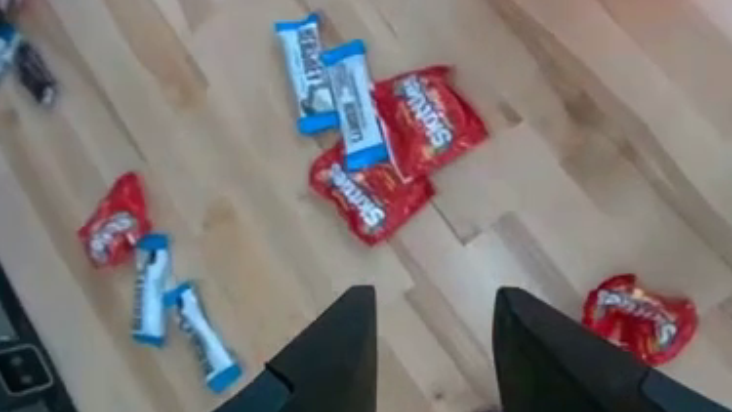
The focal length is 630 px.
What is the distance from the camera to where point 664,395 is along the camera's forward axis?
0.218 feet

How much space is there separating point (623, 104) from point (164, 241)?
0.372m

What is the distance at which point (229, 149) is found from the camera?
1.723 ft

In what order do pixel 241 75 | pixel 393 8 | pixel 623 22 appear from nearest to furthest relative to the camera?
pixel 623 22
pixel 393 8
pixel 241 75

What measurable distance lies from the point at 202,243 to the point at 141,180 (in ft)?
0.271

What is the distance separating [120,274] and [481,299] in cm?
31.4

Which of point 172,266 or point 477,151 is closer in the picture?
point 477,151

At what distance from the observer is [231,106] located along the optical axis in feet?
1.730

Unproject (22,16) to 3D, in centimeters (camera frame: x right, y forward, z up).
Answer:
(-32.8, 61.8, 18.1)

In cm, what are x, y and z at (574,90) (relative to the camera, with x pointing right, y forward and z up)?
(14.3, 42.9, 7.9)

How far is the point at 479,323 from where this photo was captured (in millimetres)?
442

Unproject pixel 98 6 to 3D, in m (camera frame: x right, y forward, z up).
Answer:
(-0.241, 0.585, 0.180)

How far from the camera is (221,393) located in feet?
1.678

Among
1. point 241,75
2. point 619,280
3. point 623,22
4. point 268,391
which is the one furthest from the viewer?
point 241,75

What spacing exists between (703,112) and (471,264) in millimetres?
181

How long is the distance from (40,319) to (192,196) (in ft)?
0.641

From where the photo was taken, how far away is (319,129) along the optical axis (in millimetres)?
491

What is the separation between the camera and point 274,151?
0.510 metres

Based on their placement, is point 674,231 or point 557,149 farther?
point 557,149

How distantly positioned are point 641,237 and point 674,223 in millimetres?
22

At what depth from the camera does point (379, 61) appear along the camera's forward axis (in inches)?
18.99

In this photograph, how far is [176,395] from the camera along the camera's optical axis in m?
0.528

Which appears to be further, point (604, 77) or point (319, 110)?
point (319, 110)
